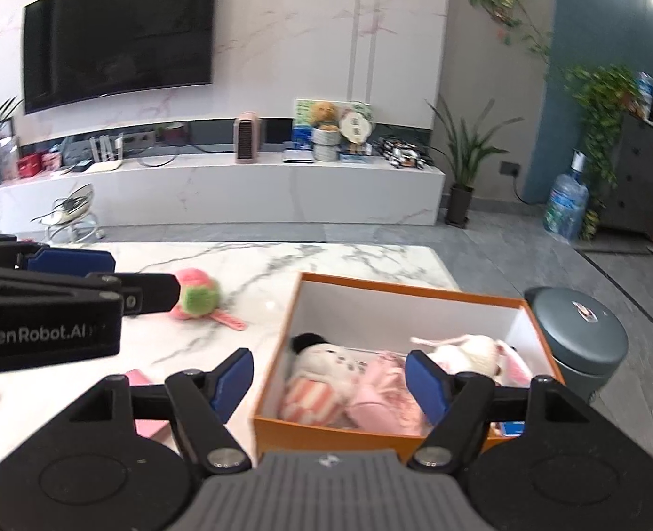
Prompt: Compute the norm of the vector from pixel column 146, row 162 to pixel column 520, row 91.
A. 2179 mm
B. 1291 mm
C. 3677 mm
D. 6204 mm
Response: A. 2179 mm

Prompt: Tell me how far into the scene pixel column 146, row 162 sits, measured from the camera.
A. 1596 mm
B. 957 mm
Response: A. 1596 mm

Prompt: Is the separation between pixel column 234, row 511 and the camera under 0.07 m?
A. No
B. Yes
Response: B. Yes

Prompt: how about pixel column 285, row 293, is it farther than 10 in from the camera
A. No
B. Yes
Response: B. Yes

